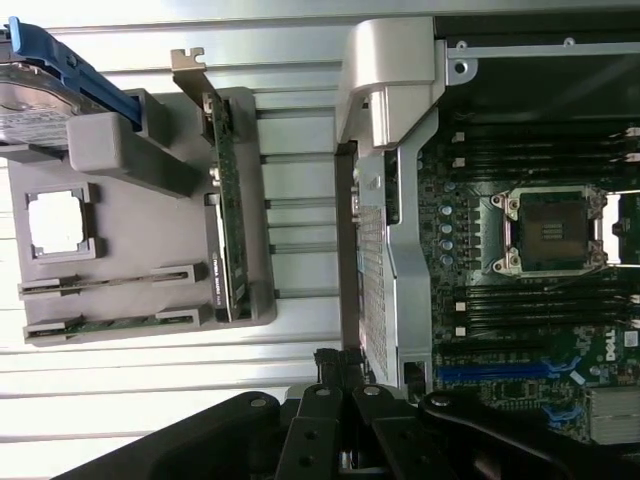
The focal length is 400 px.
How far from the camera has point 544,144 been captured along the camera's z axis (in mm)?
327

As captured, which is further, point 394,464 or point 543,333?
point 543,333

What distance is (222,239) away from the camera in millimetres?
266

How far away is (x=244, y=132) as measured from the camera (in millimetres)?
338

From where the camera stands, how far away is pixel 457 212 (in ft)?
1.08

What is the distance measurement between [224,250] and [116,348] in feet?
0.56

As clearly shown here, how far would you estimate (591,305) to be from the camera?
1.085 feet

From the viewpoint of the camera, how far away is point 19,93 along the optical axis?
8.43 inches

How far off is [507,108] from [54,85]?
0.30m

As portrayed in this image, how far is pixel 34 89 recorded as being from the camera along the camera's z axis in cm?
21.2

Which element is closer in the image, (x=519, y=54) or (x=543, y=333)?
(x=519, y=54)

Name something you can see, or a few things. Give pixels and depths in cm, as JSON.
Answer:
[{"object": "sticks", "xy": [121, 325], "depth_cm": 32.5}]

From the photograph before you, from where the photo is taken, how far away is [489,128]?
1.072ft

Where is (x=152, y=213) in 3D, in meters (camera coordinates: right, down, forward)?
(-0.143, -0.027, 0.338)

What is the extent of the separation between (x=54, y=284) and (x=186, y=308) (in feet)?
0.35

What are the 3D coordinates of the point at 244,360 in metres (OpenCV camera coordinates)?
(-0.066, 0.103, 0.350)

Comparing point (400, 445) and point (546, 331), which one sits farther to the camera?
point (546, 331)

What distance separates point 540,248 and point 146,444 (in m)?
0.34
